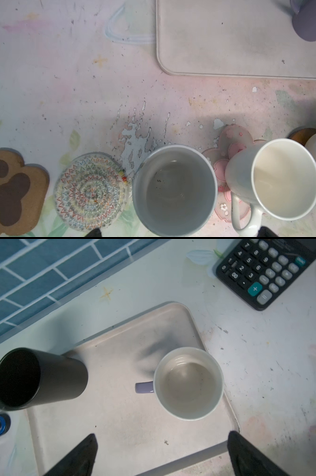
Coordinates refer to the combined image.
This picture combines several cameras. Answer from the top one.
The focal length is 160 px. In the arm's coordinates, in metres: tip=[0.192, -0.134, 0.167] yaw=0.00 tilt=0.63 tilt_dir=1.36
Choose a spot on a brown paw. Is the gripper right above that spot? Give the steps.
Brown paw: pixel (3, 196)
Going straight down, the gripper lands at: (163, 194)
Error right in the picture ≈ -0.220 m
Error up in the picture ≈ 0.001 m
Picture right, in the arm's axes = (cos(yaw), sin(yaw)) = (cos(0.00), sin(0.00)) = (1.000, 0.000)
Picture up, in the arm's axes = (-sin(yaw), cos(yaw)) = (0.000, 1.000)
Move = error right · picture right + error up · picture up = -0.220 · (1.000, 0.000) + 0.001 · (0.000, 1.000) = (-0.220, 0.001) m
Goal = tip + move = (0.192, -0.134) + (-0.220, 0.001) = (-0.028, -0.133) m
Distance to move = √((-0.220)² + 0.001²) = 0.220 m
Lined up (within 0.02 m)? 0.220 ≥ 0.02, so no
